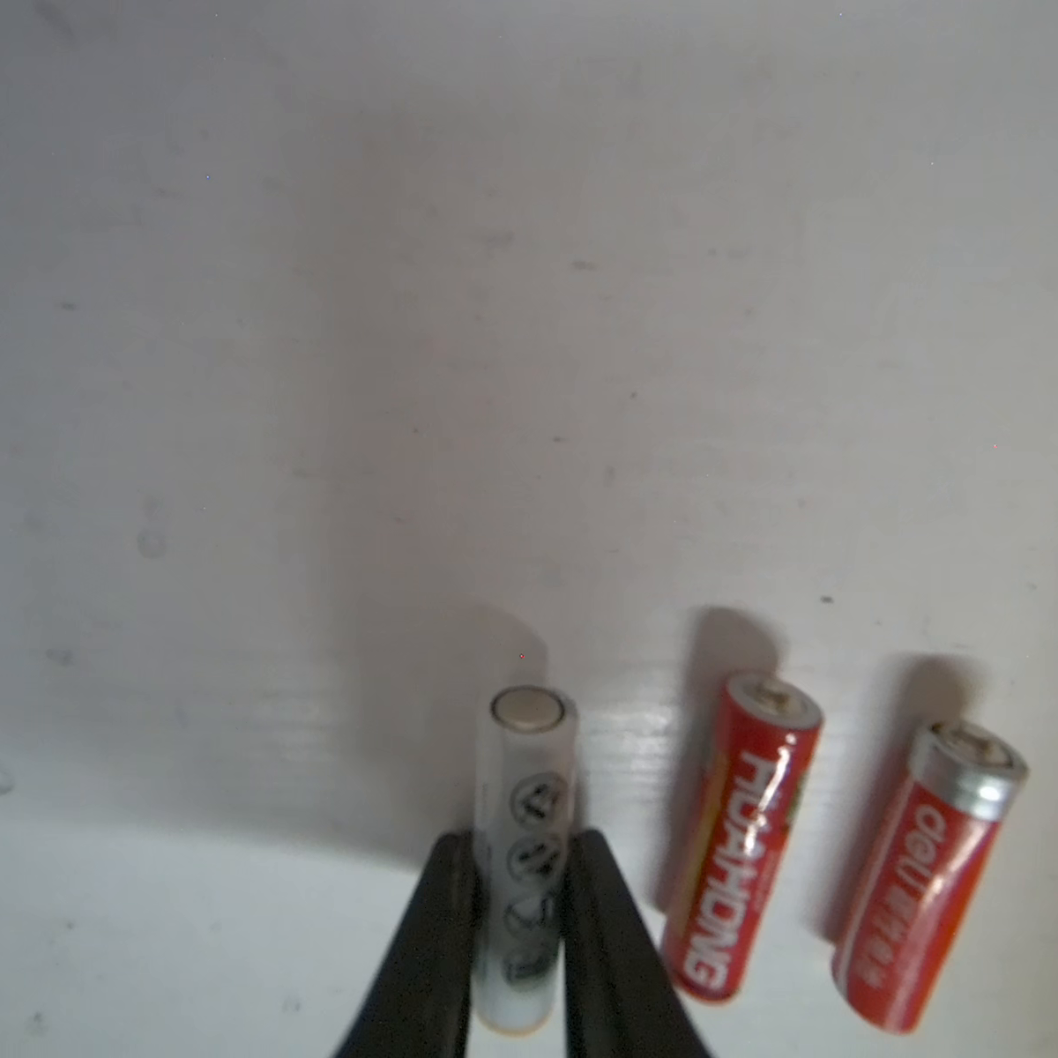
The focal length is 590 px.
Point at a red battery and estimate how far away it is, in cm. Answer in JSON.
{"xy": [964, 780], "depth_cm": 8.2}
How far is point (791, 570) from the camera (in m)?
0.084
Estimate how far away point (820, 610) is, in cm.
8.6
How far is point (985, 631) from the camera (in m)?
0.087
